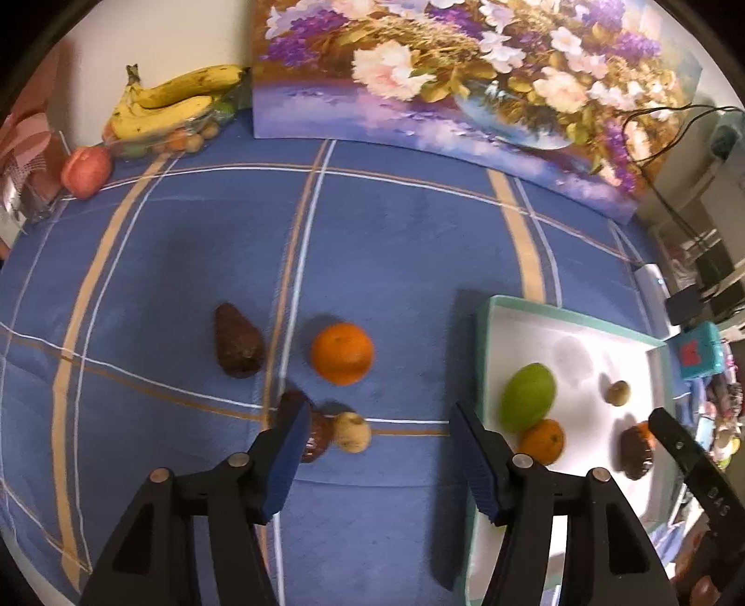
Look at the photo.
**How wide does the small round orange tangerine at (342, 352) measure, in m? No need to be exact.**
0.04

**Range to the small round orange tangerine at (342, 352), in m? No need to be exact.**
0.17

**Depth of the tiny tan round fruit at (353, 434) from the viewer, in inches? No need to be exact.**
6

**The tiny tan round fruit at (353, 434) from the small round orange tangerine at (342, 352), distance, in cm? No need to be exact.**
5

